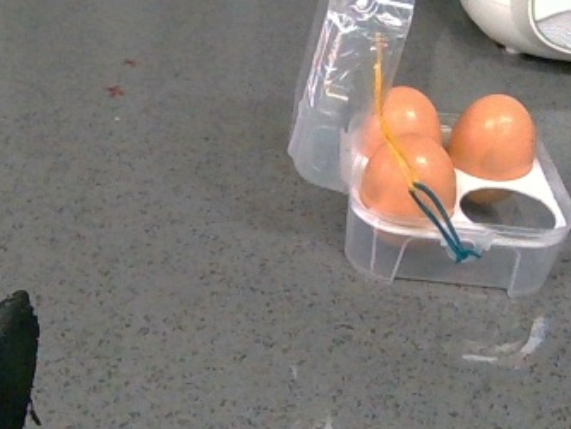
1. Please say distance from gripper finger tip until the egg at (383, 189). [mm] Digits only.
204
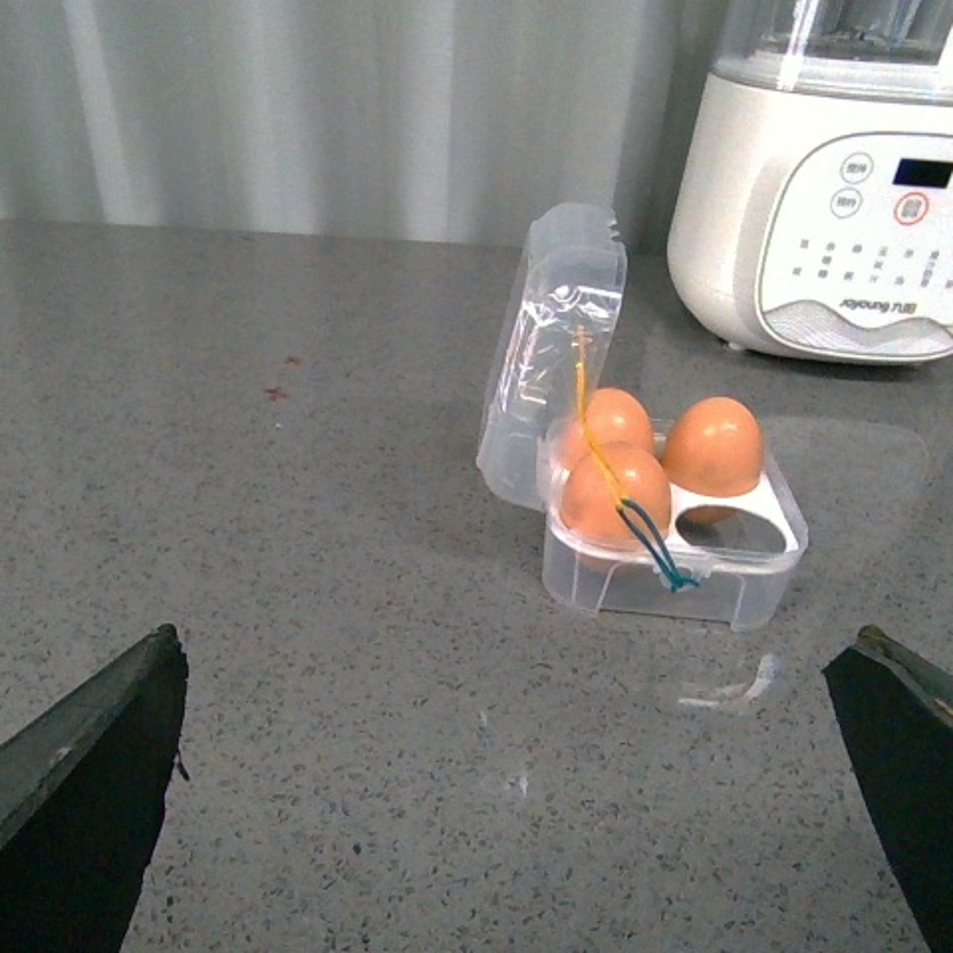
2. Please say distance from gripper finger tip until the egg at (618, 417). [mm] Digits only.
247
